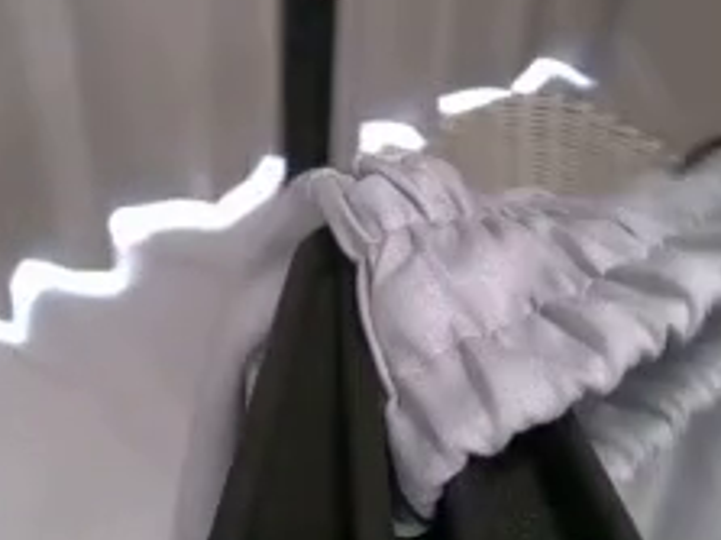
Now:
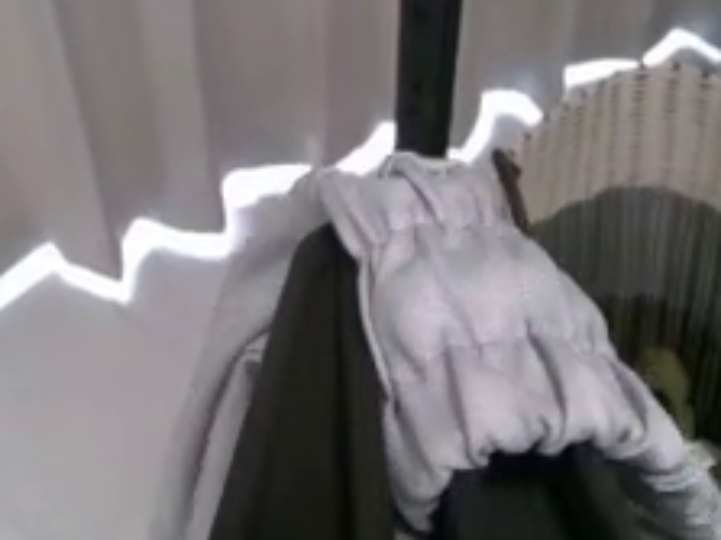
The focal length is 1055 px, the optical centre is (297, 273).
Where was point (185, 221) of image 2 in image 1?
[76, 260]
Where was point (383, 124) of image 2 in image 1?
[266, 158]
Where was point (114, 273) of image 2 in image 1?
[5, 315]
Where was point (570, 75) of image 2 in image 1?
[446, 105]
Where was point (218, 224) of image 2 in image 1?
[108, 262]
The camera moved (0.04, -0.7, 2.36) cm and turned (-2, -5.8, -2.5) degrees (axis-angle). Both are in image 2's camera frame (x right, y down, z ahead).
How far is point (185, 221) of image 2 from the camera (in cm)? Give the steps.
Match in image 1: (76, 260)
Lens distortion: small
With the camera's turn undone = (76, 260) rotated by (2, 5.8, 2.5) degrees = (187, 216)
Parallax in y = 216 - 221 = -5 px, too small to triangulate
Estimated depth ≈ 155.1 cm
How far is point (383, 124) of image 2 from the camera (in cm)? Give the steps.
Match in image 1: (266, 158)
Lens distortion: small
With the camera's turn undone = (266, 158) rotated by (2, 5.8, 2.5) degrees = (379, 121)
Parallax in x = 379 - 383 = -4 px, too small to triangulate
Estimated depth ≈ 167.0 cm
